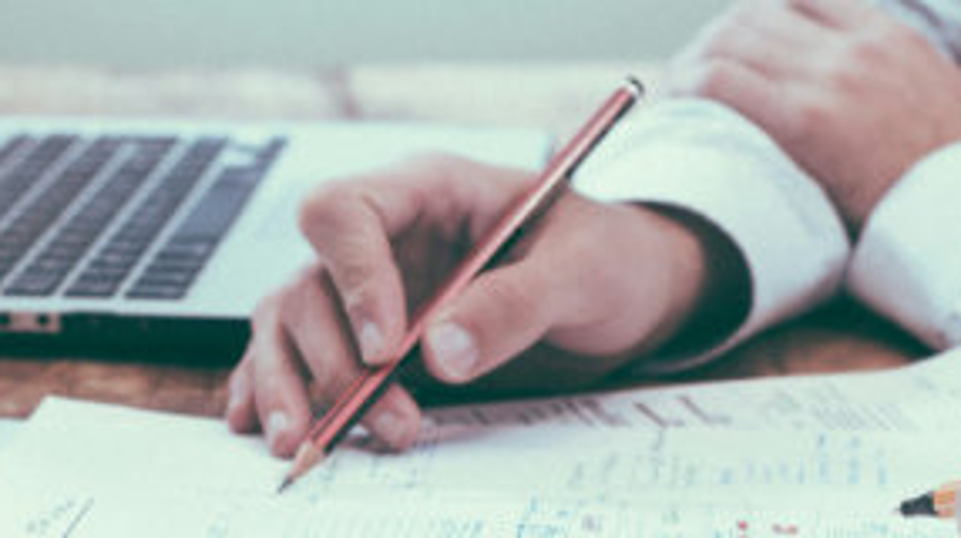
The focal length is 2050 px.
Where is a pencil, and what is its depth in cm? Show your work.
Position in the image: (462, 280)
Edge pixels: (280, 485), (640, 82)
Apparent span = sqrt((640 - 280)^2 + (485 - 82)^2) = 540 px
Actual span ≈ 12.9 cm
Depth = focal length * actual span / apparent span = 2050 * 12.9 / 540 = 49.0 cm
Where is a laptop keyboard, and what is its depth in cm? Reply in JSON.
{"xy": [75, 220], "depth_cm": 60.3}
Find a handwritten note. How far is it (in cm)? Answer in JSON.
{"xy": [495, 536], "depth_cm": 45.9}
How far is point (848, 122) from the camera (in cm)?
62.1
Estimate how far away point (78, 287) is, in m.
0.561
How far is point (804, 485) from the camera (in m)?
0.477
